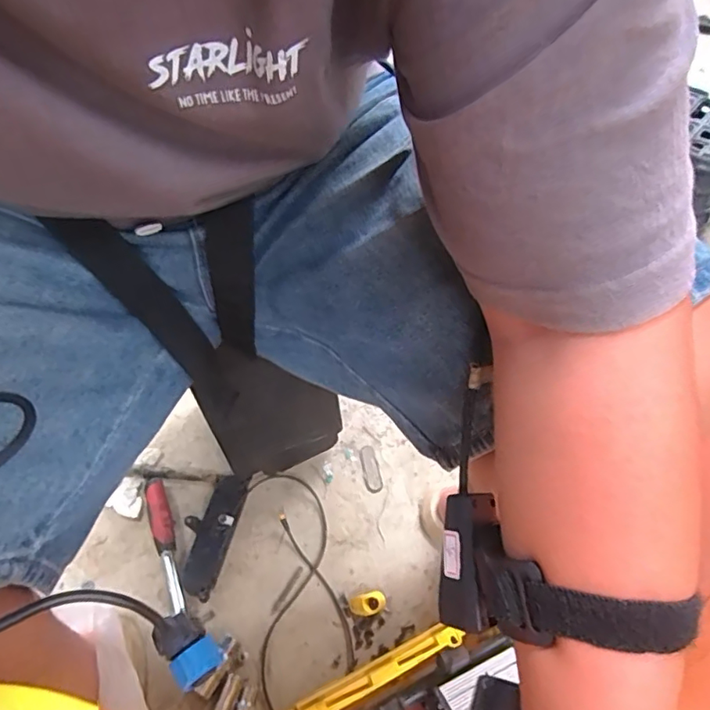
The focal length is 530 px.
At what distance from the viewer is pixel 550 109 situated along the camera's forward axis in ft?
0.586

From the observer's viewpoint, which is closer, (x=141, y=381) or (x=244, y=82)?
(x=244, y=82)

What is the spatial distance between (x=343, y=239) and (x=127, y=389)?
0.190m

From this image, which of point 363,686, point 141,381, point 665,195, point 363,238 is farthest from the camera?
point 363,686

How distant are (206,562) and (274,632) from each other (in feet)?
0.394

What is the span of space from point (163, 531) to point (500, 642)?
437 mm

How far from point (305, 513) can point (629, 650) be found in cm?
57.3

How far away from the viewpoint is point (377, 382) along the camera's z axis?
42.0cm

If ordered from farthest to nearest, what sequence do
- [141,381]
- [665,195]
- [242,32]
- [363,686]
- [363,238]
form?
[363,686] → [141,381] → [363,238] → [242,32] → [665,195]

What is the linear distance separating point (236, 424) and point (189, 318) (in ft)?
0.849

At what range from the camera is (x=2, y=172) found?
0.247 metres

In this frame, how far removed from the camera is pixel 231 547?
2.325ft

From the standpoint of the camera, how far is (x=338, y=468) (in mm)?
780

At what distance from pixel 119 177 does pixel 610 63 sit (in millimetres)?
217

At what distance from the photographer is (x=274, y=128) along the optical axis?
26.3cm

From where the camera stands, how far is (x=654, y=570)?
0.678 feet

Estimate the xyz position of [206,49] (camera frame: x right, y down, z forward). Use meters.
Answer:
(-0.061, -0.126, 0.220)

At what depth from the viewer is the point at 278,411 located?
0.673 meters

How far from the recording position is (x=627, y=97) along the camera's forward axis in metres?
0.177

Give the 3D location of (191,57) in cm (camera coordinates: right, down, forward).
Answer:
(-6.8, -12.3, 22.2)

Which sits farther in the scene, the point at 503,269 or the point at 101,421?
the point at 101,421

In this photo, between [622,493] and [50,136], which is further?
[50,136]

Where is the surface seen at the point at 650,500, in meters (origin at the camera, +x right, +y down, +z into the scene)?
(0.114, 0.056, 0.206)
